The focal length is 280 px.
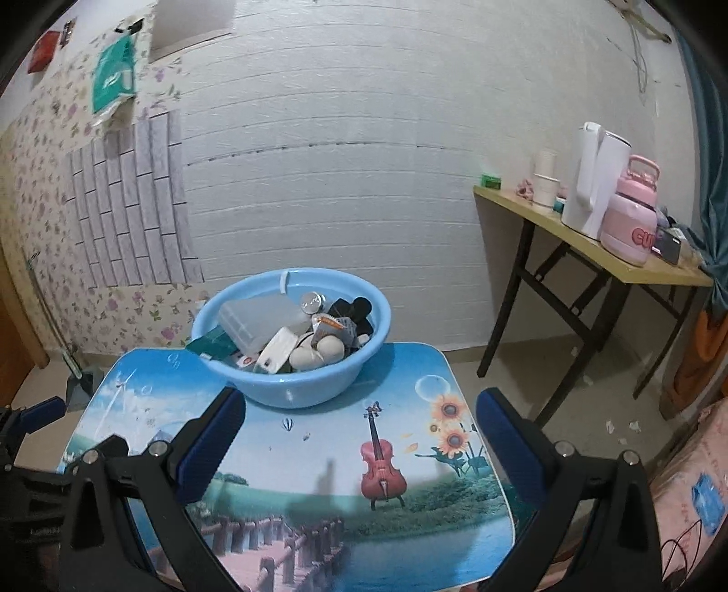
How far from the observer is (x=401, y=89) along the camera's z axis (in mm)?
589

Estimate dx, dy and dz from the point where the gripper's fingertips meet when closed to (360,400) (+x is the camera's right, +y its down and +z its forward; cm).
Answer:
(-0.2, 8.2, 20.9)

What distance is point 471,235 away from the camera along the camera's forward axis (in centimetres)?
84.9

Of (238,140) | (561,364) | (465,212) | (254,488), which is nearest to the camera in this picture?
(254,488)

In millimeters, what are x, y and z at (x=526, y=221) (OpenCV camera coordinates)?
(504, -262, 716)

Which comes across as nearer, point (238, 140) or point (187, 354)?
point (187, 354)

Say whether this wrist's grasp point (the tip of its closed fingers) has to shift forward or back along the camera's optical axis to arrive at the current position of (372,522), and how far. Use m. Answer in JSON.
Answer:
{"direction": "forward", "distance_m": 0.074}

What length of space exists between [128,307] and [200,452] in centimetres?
120.6

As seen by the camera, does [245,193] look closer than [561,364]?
Yes

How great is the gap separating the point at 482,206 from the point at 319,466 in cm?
84.7

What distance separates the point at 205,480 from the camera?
0.067 meters

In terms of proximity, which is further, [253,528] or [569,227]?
[569,227]

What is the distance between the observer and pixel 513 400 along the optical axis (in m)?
0.967

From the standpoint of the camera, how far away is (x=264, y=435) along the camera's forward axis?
0.287m

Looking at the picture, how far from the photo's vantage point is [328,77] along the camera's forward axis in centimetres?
55.6

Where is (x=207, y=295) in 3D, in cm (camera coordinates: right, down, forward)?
(-54.0, -4.0, 87.7)

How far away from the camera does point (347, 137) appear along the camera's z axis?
66.0cm

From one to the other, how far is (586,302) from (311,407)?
687mm

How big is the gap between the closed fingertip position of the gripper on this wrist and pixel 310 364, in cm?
12.9

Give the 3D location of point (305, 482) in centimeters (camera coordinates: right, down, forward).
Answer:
(-5.6, 17.8, 24.0)

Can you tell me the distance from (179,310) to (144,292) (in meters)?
0.172

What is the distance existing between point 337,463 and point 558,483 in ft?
0.840

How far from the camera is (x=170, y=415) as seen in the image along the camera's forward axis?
291 mm

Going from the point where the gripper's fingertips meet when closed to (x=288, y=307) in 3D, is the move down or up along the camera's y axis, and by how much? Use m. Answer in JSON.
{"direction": "up", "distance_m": 0.036}

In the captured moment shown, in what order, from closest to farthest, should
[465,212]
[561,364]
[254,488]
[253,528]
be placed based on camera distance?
[253,528], [254,488], [465,212], [561,364]

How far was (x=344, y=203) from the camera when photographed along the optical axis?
0.766 m

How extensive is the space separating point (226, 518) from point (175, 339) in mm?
1003
